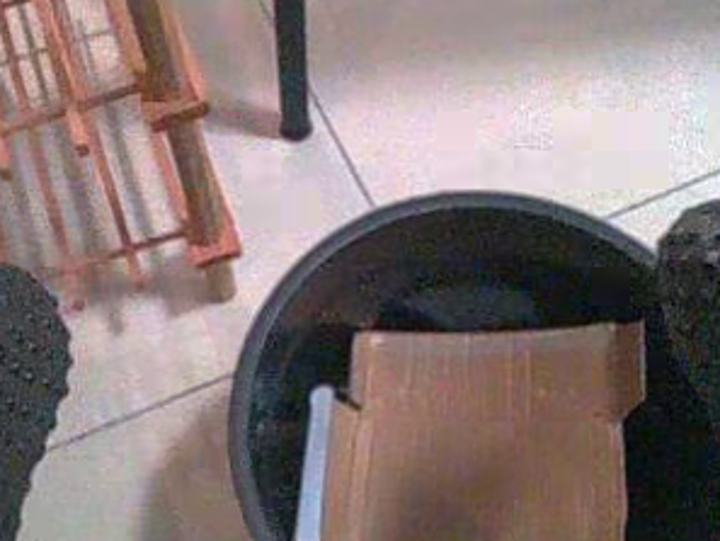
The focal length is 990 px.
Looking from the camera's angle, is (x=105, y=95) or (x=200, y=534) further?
(x=200, y=534)

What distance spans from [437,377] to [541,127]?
0.317 metres

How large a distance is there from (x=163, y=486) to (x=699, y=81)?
21.53 inches

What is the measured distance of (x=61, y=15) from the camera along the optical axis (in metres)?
0.824

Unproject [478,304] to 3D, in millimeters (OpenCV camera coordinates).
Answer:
(70, 21, 606)

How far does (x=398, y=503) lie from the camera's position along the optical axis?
0.566 metres

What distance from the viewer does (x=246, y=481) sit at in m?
0.455

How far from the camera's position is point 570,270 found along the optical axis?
548 mm

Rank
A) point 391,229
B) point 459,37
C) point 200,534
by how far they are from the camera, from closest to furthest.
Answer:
point 391,229, point 200,534, point 459,37

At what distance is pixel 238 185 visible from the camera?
2.602 feet

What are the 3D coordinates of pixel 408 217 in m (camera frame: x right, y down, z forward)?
(0.024, -0.028, 0.519)

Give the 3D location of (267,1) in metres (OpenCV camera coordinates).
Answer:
(-0.084, -0.239, 0.865)

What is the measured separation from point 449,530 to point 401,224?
17.4cm

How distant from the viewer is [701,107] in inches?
32.76

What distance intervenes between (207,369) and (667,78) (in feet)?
1.495

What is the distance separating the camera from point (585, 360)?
53.9 centimetres

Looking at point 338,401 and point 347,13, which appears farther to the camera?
point 347,13

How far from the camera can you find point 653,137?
81.9 centimetres

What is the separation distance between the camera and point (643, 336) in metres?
0.513

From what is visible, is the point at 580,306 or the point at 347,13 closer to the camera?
the point at 580,306

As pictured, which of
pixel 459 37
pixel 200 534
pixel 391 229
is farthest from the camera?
pixel 459 37

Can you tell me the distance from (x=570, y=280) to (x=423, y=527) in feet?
0.526

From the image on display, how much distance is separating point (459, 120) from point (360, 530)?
384 millimetres
